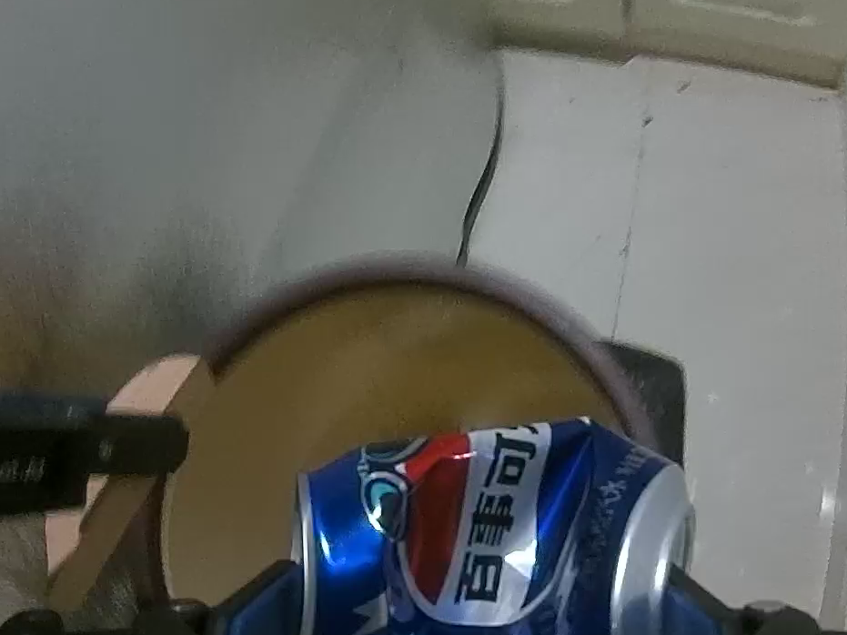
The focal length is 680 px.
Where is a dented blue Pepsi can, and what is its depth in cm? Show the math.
Position in the image: (489, 578)
Opposite edges: (304, 586), (664, 586)
Size in the image = 664 - 304 = 360 px
True size ≈ 6.6 cm
Distance = focal length · true size / size in the image = 680 · 6.6 / 360 = 12.5 cm
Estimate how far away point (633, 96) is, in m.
0.937
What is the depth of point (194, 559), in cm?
32.9
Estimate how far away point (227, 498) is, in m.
0.363
